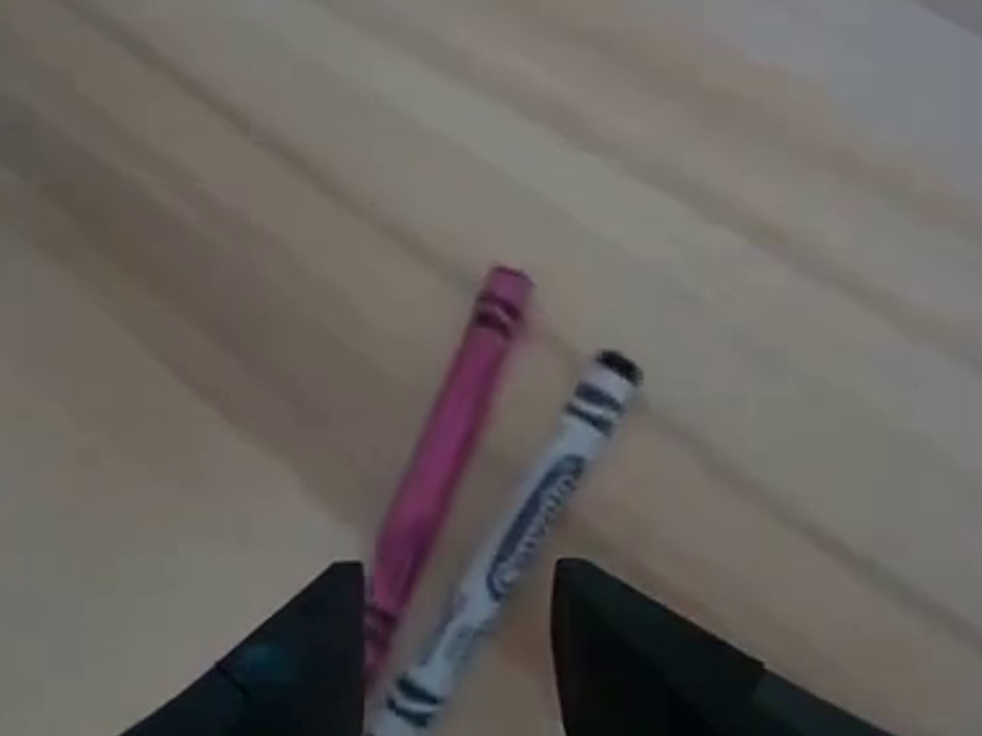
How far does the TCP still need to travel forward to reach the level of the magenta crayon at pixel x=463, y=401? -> Approximately 61 millimetres.
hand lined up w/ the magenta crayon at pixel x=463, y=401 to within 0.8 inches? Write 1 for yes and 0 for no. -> 1
